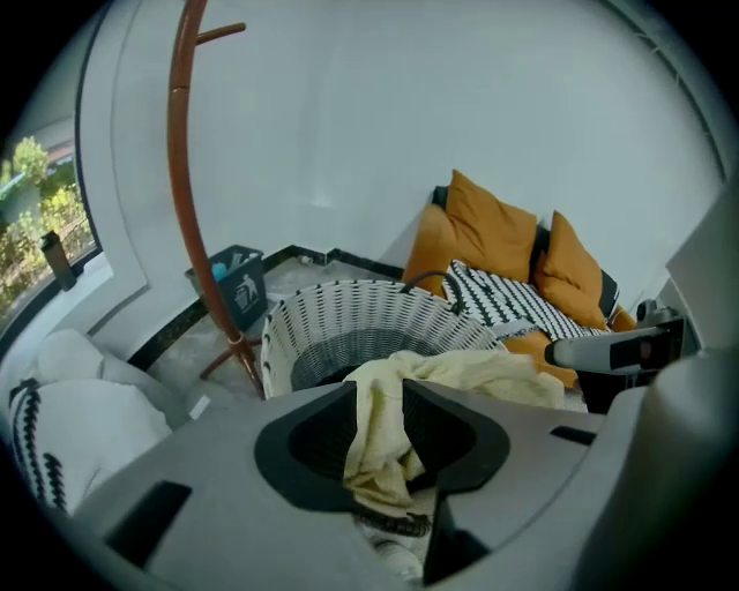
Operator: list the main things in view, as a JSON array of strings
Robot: ["gripper", "yellow cloth", "woven basket", "coat stand", "trash bin", "orange cushions", "black and white patterned fabric", "orange seat", "window", "dark bottle"]
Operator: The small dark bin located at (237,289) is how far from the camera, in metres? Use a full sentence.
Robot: Looking through the camera, the small dark bin located at (237,289) is about 0.518 m away.
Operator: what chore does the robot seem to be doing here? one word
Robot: Laundry
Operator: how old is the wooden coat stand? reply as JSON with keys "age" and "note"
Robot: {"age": null, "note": "can't tell the coat stand's age from a photo"}
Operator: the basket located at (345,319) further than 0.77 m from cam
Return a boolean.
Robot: false
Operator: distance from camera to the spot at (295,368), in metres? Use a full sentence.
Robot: The spot at (295,368) sits 0.315 m from the camera.
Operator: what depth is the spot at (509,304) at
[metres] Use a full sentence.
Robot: The camera's distance to the spot at (509,304) comes out to 0.466 m.
